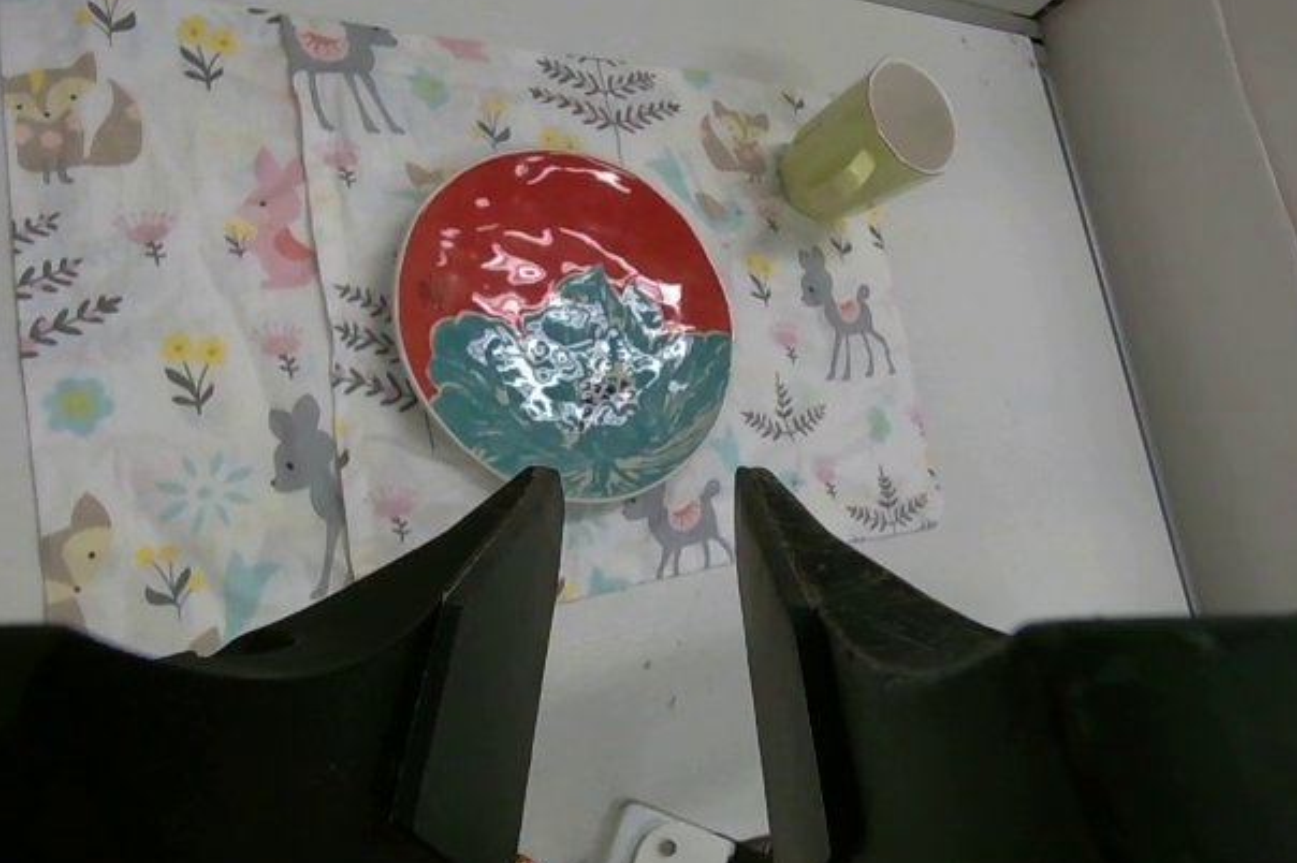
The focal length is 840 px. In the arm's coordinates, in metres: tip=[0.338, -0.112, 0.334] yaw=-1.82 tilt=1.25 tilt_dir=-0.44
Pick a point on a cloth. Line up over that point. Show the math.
Cloth: at (224, 164)
Where the gripper would land: (343, 594)
Offset right in the picture ~ -0.084 m
Offset up in the picture ~ 0.213 m
Picture right, in the arm's axes = (cos(yaw), sin(yaw)) = (cos(-1.82), sin(-1.82)) = (-0.247, -0.969)
Picture up, in the arm's axes = (-sin(yaw), cos(yaw)) = (0.969, -0.247)
Move = offset right * picture right + offset up * picture up = -0.084 * (-0.247, -0.969) + 0.213 * (0.969, -0.247) = (0.227, 0.029) m
New position = tip + move = (0.338, -0.112) + (0.227, 0.029) = (0.565, -0.083) m
Distance to move = sqrt(0.227**2 + 0.029**2) = 0.229 m
Already lined up (within 0.02 m)? 0.229 >= 0.02, so no
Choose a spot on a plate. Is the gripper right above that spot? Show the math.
Plate: at (563, 312)
Where the gripper would land: (343, 594)
Offset right in the picture ~ 0.106 m
Offset up in the picture ~ 0.167 m
Picture right, in the arm's axes = (cos(yaw), sin(yaw)) = (cos(-1.82), sin(-1.82)) = (-0.247, -0.969)
Picture up, in the arm's axes = (-sin(yaw), cos(yaw)) = (0.969, -0.247)
Move = offset right * picture right + offset up * picture up = 0.106 * (-0.247, -0.969) + 0.167 * (0.969, -0.247) = (0.136, -0.144) m
New position = tip + move = (0.338, -0.112) + (0.136, -0.144) = (0.474, -0.256) m
Distance to move = sqrt(0.136**2 + (-0.144)**2) = 0.198 m
Lined up (within 0.02 m)? 0.198 >= 0.02, so no
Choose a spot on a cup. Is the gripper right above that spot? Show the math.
Cup: at (881, 140)
Where the gripper would land: (343, 594)
Offset right in the picture ~ 0.272 m
Offset up in the picture ~ 0.281 m
Picture right, in the arm's axes = (cos(yaw), sin(yaw)) = (cos(-1.82), sin(-1.82)) = (-0.247, -0.969)
Picture up, in the arm's axes = (-sin(yaw), cos(yaw)) = (0.969, -0.247)
Move = offset right * picture right + offset up * picture up = 0.272 * (-0.247, -0.969) + 0.281 * (0.969, -0.247) = (0.205, -0.333) m
New position = tip + move = (0.338, -0.112) + (0.205, -0.333) = (0.543, -0.445) m
Distance to move = sqrt(0.205**2 + (-0.333)**2) = 0.391 m
Lined up (within 0.02 m)? 0.391 >= 0.02, so no
